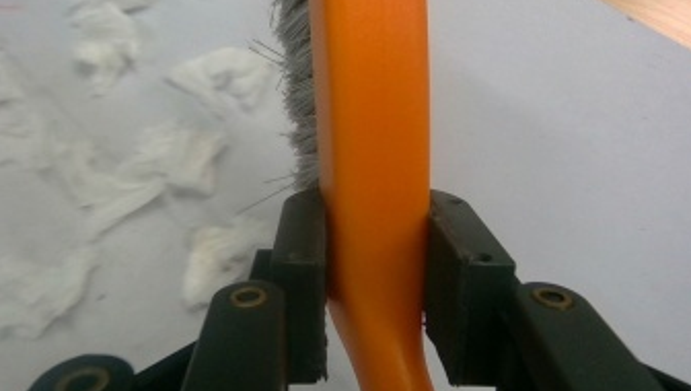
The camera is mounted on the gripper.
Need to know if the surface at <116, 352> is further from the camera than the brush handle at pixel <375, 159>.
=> yes
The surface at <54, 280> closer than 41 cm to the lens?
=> yes
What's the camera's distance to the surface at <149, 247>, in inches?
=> 8.2
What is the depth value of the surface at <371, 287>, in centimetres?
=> 9.3
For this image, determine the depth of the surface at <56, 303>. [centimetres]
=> 19.0
